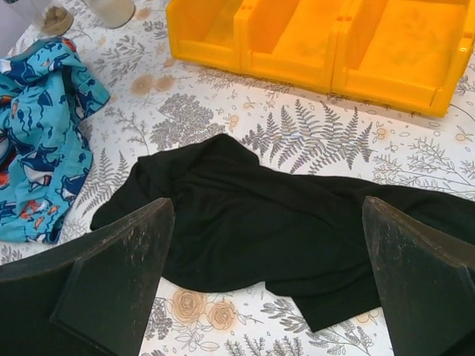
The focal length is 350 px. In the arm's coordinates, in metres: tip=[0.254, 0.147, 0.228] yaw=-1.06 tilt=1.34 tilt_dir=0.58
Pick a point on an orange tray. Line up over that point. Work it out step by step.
Orange tray: pixel (373, 24)
Where the gripper would land: (333, 272)
Error right in the picture ≈ 0.074 m
Error up in the picture ≈ 0.283 m
Picture right, in the arm's axes = (cos(yaw), sin(yaw)) = (cos(-1.06), sin(-1.06)) = (0.489, -0.872)
Picture up, in the arm's axes = (-sin(yaw), cos(yaw)) = (0.872, 0.489)
Move = error right * picture right + error up * picture up = 0.074 * (0.489, -0.872) + 0.283 * (0.872, 0.489) = (0.283, 0.074) m
New position = tip + move = (0.254, 0.147) + (0.283, 0.074) = (0.537, 0.221) m
Distance to move = sqrt(0.283^2 + 0.074^2) = 0.293 m
Lined up already (within 0.02 m)? 0.293 >= 0.02, so no
